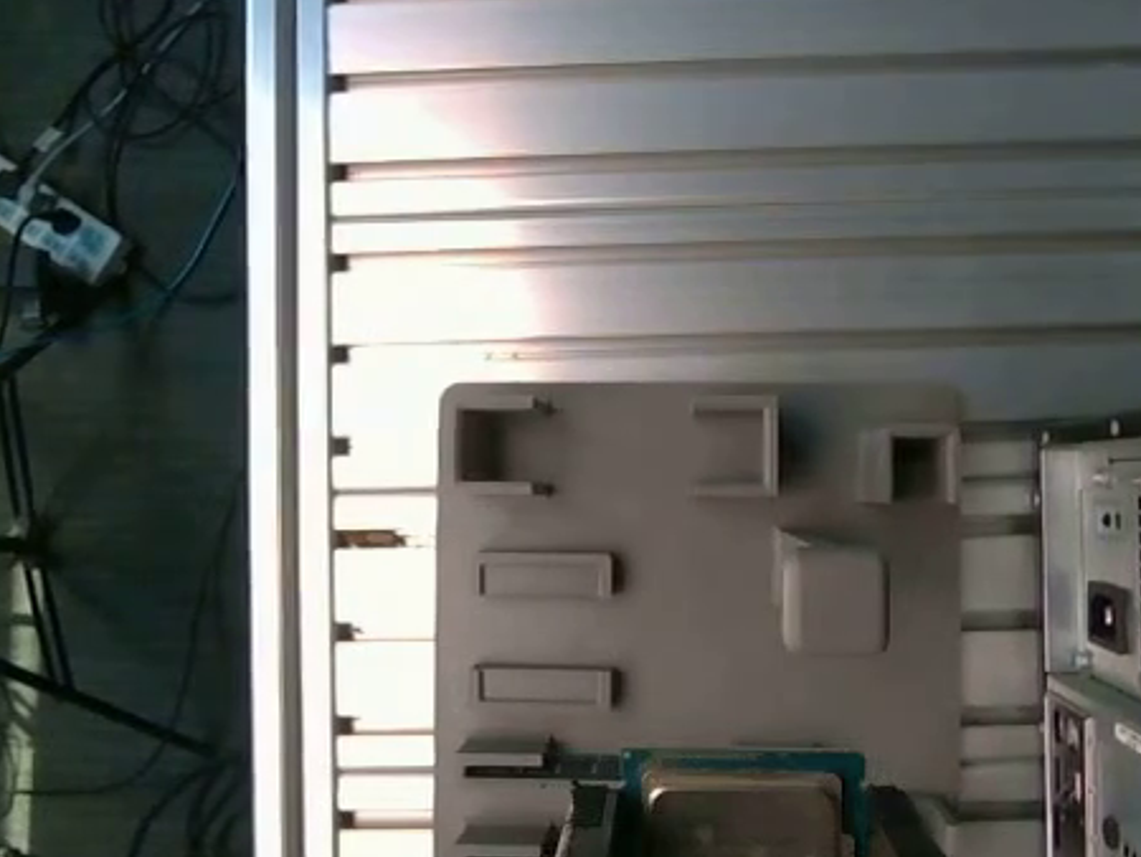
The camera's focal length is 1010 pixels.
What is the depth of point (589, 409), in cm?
42.2
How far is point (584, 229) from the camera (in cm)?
43.2
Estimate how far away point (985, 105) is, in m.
0.428
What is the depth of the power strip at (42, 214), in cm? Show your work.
Physical size ≈ 7.8 cm
Opposite edges: (23, 244), (57, 193)
Apparent size = sqrt((57 - 23)^2 + (244 - 193)^2) = 61 px
Distance from the camera = focal length * physical size / apparent size = 1010 * 7.8 / 61 = 129.1 cm
